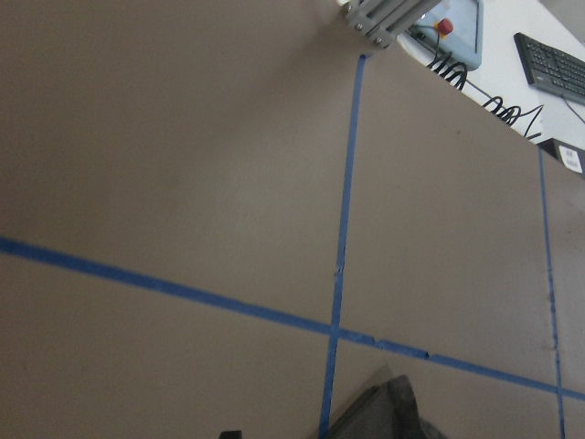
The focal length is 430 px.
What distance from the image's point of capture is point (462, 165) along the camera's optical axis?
0.586 m

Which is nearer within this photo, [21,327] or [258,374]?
[21,327]

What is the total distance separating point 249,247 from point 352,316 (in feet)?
0.412

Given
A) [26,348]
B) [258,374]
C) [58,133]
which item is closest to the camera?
[26,348]

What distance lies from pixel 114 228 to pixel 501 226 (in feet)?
1.693

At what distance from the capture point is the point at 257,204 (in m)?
0.384

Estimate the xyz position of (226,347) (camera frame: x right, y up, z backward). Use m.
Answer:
(-0.053, -0.098, -0.335)

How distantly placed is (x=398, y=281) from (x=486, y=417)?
0.625ft

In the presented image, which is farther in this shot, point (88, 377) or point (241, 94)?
point (241, 94)

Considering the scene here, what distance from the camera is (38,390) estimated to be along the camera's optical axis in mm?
261

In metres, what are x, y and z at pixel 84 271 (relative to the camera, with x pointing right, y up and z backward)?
(-0.144, -0.034, -0.293)

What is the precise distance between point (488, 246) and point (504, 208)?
8.5cm

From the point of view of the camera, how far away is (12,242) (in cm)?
27.4

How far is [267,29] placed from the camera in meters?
0.448

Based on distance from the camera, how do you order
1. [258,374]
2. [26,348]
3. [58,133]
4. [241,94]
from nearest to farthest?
1. [26,348]
2. [58,133]
3. [258,374]
4. [241,94]

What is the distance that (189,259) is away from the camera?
33.6 centimetres

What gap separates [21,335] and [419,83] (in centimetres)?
53.2

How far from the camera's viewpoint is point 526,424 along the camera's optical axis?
0.522m

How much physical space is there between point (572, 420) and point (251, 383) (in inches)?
19.85

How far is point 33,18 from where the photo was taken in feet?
1.043

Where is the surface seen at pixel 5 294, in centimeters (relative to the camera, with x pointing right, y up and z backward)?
(-18.0, -4.5, -26.5)

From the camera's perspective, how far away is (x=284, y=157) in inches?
16.40

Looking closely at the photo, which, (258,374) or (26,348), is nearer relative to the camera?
(26,348)
